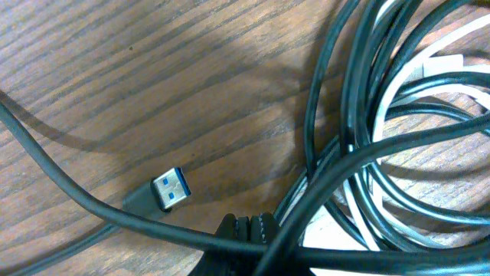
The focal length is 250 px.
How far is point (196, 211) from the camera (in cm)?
11.0
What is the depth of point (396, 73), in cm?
10.0
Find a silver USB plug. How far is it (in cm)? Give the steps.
Pixel: (171, 186)
Edge pixels: (165, 173), (177, 202)
Size in the image = sqrt((177 - 165)^2 + (202 - 173)^2) = 31 px
Real size: about 1.4 cm
Depth = focal length * real size / size in the image = 250 * 1.4 / 31 = 11.3 cm
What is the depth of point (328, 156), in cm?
10.7
